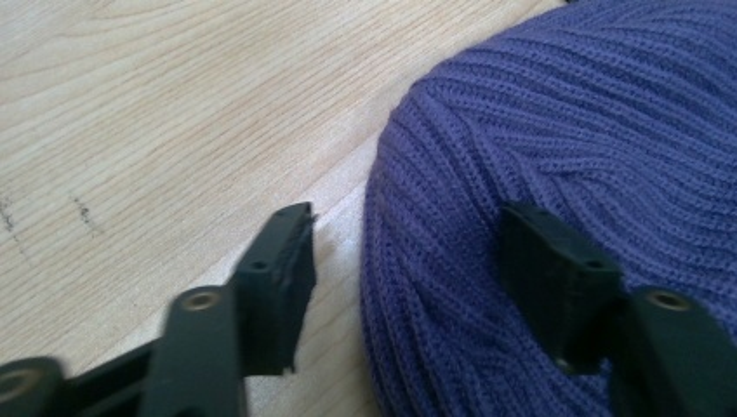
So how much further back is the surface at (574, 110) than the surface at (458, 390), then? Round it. Looks like 1 in.
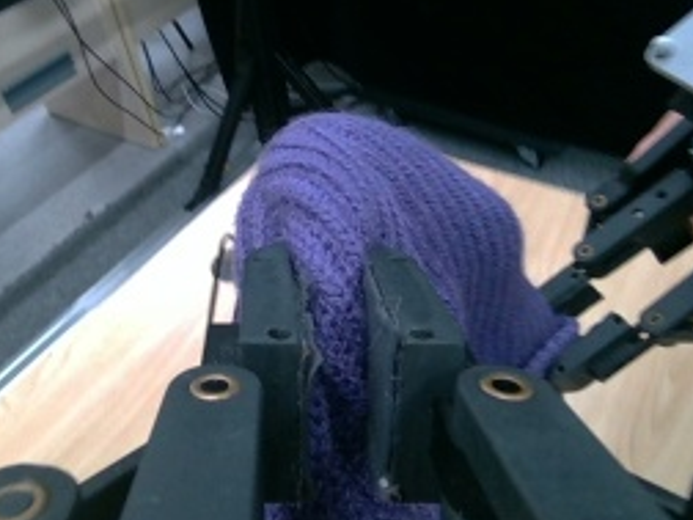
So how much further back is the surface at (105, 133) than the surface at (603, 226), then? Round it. Looks like 63 in.
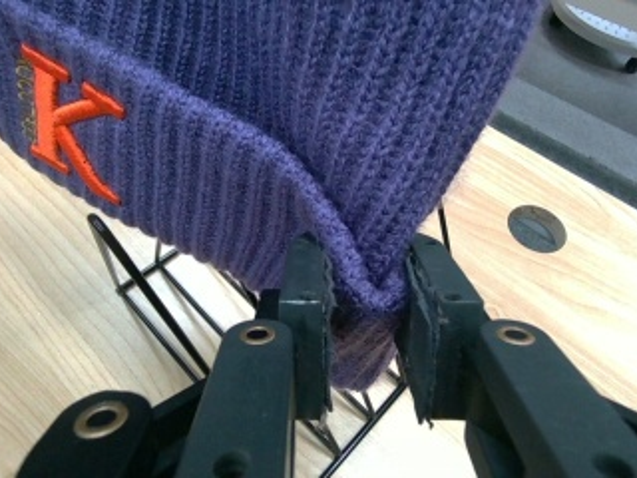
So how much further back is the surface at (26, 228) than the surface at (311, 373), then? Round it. Looks like 11 in.
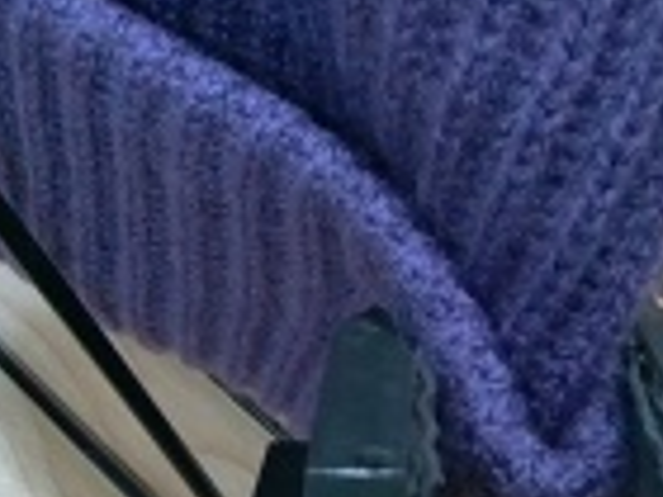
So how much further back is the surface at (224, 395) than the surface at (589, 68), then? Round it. Looks like 7 in.
